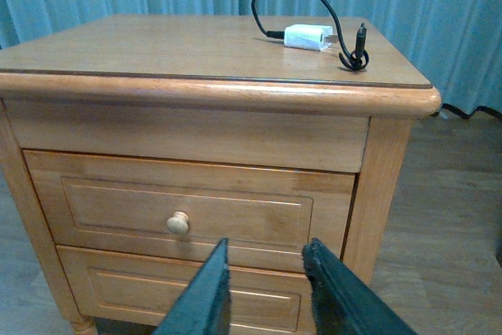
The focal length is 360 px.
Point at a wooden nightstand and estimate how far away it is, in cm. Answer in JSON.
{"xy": [376, 180], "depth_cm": 34.9}
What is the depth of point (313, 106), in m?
0.31
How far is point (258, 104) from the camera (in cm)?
31.7
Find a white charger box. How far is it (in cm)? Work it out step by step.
Pixel: (308, 35)
Opposite edges: (284, 36), (327, 38)
Size in the image = √((327 − 284)² + (38 − 36)²) = 43 px
Actual size ≈ 4.9 cm
Distance = focal length × actual size ÷ size in the image = 360 × 4.9 ÷ 43 = 41.0 cm
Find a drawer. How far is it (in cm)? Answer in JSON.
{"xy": [187, 212], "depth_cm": 41.2}
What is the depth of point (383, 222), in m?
0.38
